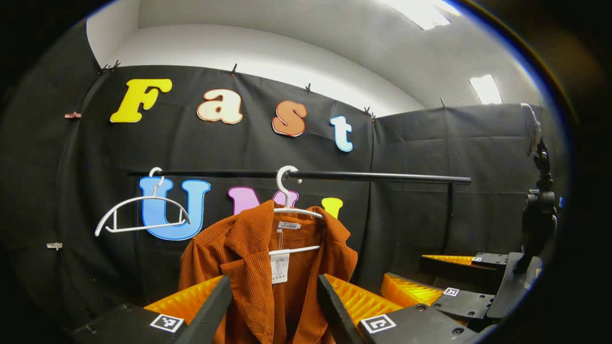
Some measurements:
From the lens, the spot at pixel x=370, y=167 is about one hundred thirty-three centimetres away.
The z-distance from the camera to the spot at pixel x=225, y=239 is twenty-nine centimetres.
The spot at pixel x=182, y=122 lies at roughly seventy-nine centimetres from the camera.
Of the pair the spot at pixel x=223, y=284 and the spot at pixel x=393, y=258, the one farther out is the spot at pixel x=393, y=258.
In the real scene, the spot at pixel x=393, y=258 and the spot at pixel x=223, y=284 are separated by one hundred twenty-five centimetres, point to point.
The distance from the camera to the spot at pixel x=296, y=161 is one hundred six centimetres.
